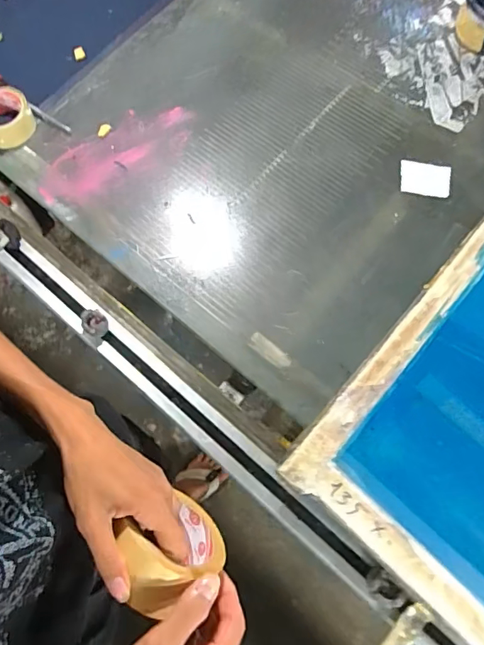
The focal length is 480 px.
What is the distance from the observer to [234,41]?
2.926 ft

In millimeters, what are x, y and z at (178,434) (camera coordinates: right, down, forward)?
(-197, 336, 1435)

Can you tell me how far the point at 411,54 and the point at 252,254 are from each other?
20.03 inches

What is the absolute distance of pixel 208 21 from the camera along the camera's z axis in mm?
907

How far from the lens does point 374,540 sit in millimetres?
576

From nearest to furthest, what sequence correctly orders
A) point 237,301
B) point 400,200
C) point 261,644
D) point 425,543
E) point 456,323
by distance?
point 425,543 < point 456,323 < point 237,301 < point 400,200 < point 261,644

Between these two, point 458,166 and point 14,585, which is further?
point 458,166

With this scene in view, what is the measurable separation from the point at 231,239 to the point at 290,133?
22.6 cm

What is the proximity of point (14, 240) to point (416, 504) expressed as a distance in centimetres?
66.4

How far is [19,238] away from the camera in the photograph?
2.344 ft

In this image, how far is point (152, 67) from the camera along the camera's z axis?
86.3 centimetres

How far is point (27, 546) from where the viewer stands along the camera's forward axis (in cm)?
33.4

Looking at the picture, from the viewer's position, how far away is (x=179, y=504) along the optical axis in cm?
44.6

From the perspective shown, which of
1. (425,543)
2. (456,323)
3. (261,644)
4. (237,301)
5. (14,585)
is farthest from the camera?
(261,644)

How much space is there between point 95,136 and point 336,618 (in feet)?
4.39

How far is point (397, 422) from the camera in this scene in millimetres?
625

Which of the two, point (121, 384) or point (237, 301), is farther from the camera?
point (121, 384)

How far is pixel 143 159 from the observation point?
2.651 feet

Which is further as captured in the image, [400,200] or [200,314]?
[400,200]

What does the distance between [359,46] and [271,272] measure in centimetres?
49.4

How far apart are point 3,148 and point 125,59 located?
0.28m

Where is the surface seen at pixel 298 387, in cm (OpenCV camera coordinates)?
(7.8, 9.4, 71.4)

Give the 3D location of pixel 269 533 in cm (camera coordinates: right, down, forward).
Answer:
(7.1, 59.0, 138.3)
